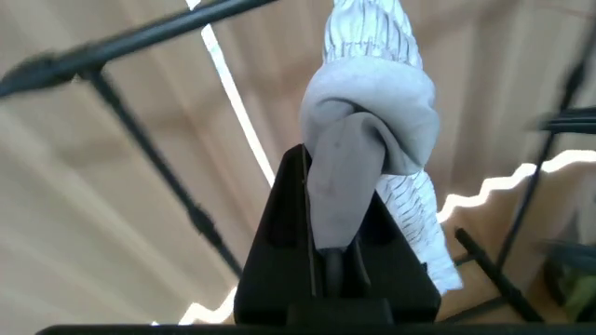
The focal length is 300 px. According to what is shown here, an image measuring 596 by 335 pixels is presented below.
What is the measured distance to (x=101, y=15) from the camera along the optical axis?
45.2cm

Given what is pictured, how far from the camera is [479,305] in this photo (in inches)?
39.24

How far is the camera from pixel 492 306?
98.3 centimetres

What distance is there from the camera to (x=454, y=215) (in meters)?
1.15

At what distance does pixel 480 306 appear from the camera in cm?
99.3

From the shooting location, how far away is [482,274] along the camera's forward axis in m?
1.05

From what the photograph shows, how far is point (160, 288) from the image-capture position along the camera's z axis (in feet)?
2.90
